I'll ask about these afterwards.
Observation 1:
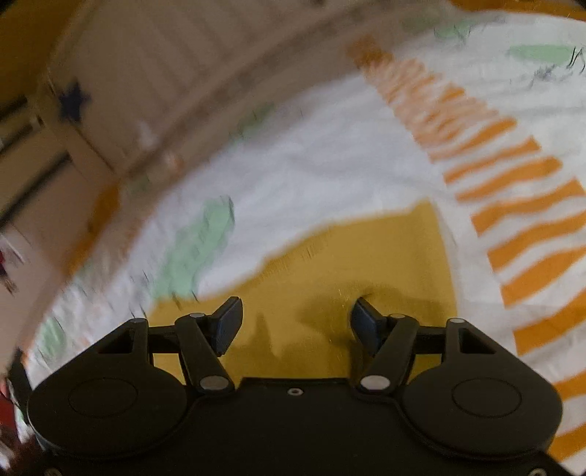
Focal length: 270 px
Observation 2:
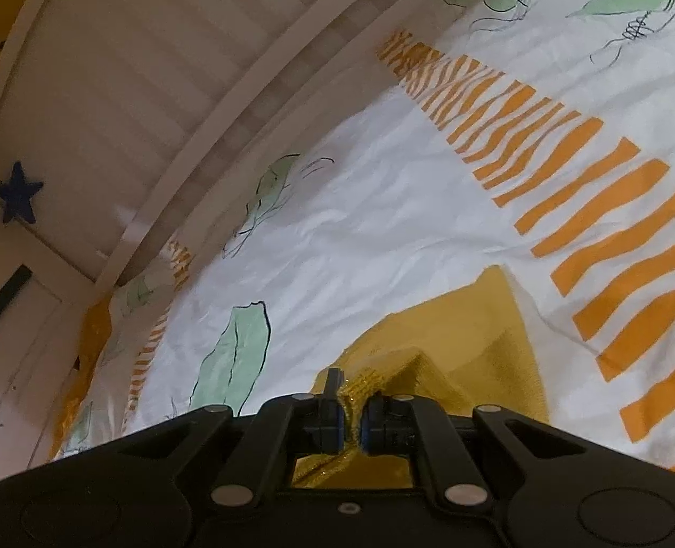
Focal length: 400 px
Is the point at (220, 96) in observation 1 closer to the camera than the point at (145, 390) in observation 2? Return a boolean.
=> False
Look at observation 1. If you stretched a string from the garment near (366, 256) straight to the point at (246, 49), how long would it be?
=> 36.4 in.
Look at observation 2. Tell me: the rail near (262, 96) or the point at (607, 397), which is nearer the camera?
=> The point at (607, 397).
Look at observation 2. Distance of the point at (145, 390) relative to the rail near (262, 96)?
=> 29.5 in.
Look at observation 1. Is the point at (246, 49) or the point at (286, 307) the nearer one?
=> The point at (286, 307).
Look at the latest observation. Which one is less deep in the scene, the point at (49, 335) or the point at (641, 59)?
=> The point at (641, 59).
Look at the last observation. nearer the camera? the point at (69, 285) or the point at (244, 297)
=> The point at (244, 297).
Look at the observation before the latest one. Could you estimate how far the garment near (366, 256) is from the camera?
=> 6.8 in.
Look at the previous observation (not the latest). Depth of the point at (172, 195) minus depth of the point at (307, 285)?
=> 23.8 in.
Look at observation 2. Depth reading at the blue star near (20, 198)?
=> 40.9 in.
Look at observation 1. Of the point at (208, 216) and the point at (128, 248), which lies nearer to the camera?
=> The point at (208, 216).
